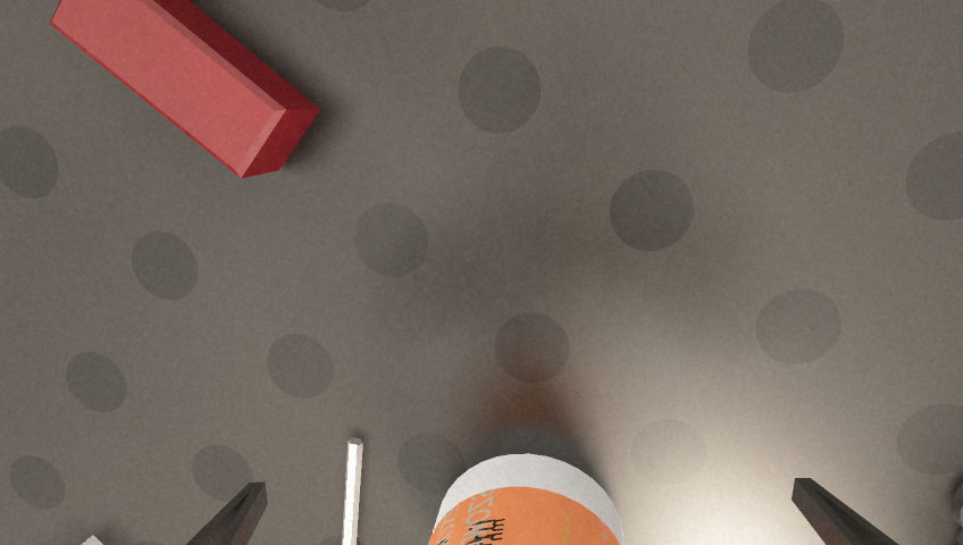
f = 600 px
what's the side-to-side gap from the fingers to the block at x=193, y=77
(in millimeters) left: 70
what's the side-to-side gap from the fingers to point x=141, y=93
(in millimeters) left: 83
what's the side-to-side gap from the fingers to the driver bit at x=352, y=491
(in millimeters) left: 46
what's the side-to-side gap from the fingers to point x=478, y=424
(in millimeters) left: 10
